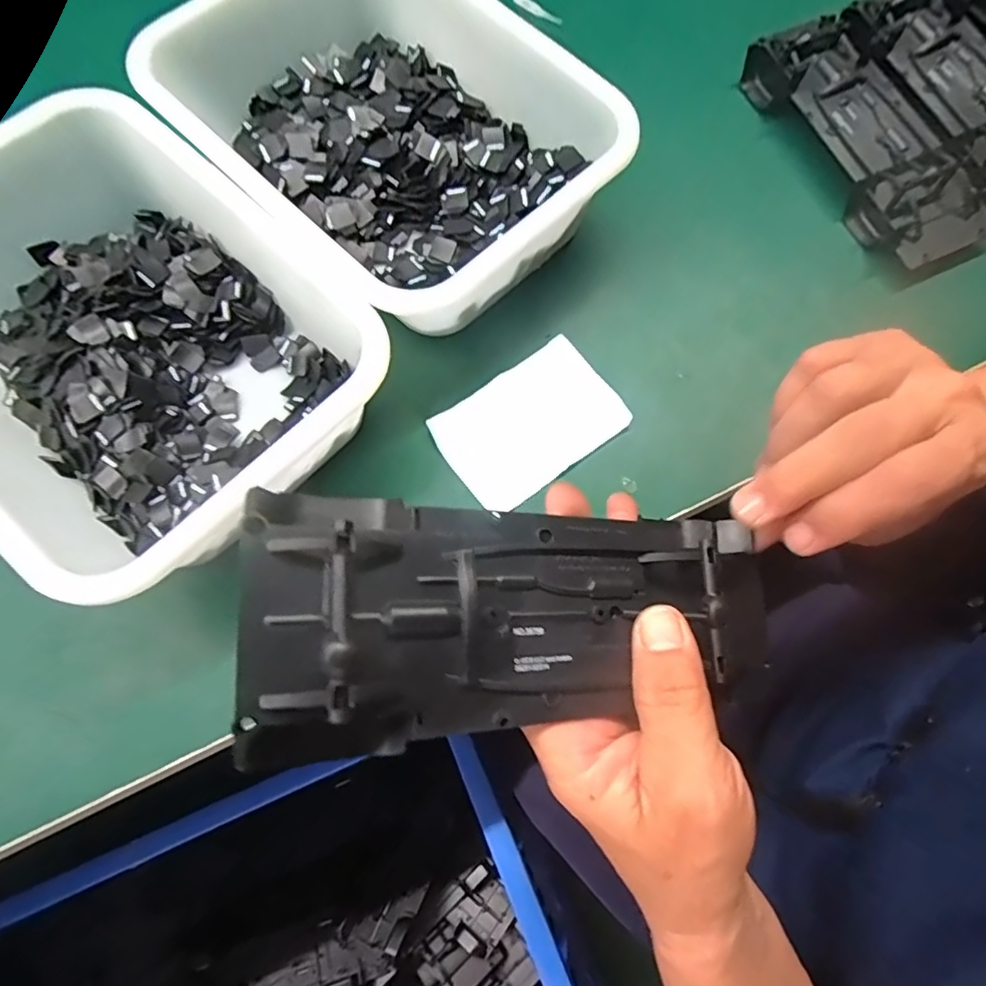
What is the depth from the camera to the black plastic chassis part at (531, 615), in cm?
18.0
